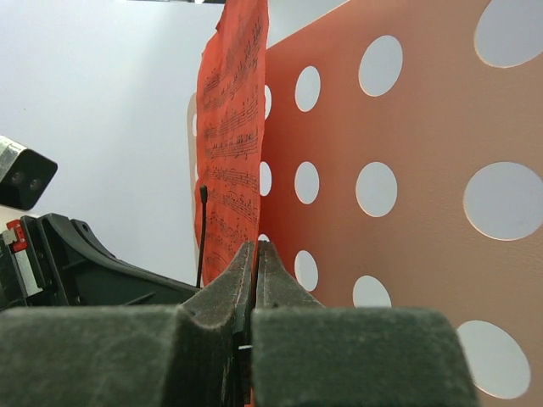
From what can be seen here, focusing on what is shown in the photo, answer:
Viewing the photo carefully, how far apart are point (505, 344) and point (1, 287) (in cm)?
25.0

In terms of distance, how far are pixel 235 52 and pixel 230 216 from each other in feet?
0.259

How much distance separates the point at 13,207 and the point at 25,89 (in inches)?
17.01

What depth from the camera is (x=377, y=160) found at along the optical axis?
0.119m

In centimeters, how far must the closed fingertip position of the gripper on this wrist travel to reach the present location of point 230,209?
3.1

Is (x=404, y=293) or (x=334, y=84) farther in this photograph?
(x=334, y=84)

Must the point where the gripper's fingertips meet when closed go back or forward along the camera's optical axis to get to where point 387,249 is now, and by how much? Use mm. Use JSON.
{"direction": "back", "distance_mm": 32}

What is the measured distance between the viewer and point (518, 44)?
7.7 cm

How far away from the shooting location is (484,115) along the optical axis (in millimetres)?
85

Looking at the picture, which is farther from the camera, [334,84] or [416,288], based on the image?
[334,84]

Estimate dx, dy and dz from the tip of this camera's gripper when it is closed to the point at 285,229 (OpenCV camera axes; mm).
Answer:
(12, -7, 27)

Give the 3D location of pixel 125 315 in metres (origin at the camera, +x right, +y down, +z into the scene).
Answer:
(-0.015, 0.011, 0.033)

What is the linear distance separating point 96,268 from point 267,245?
0.149 metres

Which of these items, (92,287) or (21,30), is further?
(21,30)

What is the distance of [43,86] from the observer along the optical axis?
0.556 m

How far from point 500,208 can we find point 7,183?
0.274 metres

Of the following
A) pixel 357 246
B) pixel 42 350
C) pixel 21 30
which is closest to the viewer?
pixel 42 350

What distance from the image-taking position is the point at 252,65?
13.8cm

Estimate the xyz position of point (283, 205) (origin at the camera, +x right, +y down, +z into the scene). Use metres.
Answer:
(0.005, 0.000, 0.176)

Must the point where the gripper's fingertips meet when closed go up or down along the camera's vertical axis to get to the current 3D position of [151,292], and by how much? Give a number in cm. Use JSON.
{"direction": "down", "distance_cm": 3.9}

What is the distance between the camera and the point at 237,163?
0.156m

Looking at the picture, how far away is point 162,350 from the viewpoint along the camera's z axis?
0.108ft

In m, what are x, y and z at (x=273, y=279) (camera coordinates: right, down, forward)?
(0.000, 0.021, 0.097)

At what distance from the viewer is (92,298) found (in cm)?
22.2

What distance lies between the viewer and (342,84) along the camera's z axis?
132 mm

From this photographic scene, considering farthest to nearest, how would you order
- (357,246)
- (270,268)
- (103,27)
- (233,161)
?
(103,27) > (233,161) > (357,246) > (270,268)

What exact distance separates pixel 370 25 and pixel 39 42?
0.639 metres
